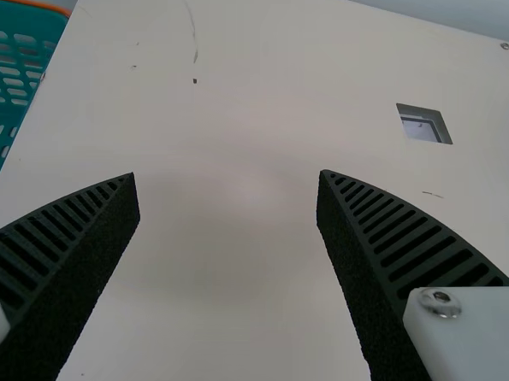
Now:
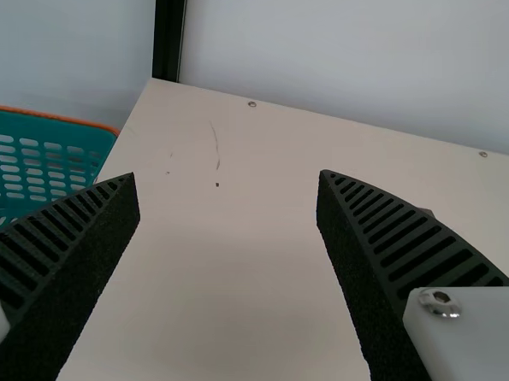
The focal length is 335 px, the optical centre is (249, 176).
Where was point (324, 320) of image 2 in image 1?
[314, 233]
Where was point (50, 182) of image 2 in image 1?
[5, 80]
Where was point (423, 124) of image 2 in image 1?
[441, 8]
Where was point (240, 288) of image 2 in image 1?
[222, 200]
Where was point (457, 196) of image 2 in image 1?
[469, 95]
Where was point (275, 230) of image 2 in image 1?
[262, 134]
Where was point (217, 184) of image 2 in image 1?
[195, 81]
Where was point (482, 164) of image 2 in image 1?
[501, 58]
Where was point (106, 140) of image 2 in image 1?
[58, 25]
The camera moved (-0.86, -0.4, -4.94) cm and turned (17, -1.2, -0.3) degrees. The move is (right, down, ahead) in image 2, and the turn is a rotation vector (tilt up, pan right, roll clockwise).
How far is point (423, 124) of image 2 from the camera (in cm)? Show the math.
Match in image 1: (441, 8)
Lens distortion: small
Corrected for the turn = (441, 8) rotated by (-17, 1.2, 0.3) degrees = (432, 119)
Disparity in x = 432 - 423 = 9 px, too small to triangulate
Depth ~ 64.0 cm
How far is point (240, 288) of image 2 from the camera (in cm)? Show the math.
Match in image 1: (222, 200)
Lens distortion: small
Corrected for the turn = (222, 200) rotated by (-17, 1.2, 0.3) degrees = (227, 305)
Disparity in y = 305 - 288 = 17 px
Pixels from centre = 305 - 176 = 129 px
Depth = (focal length * move down - pixels from centre * move ahead) / disparity = (335 * (-0.4) - 129 * (-4.94)) / 17 = (-134 - (-637.26)) / 17 = 503.26 / 17 = 29.6 cm
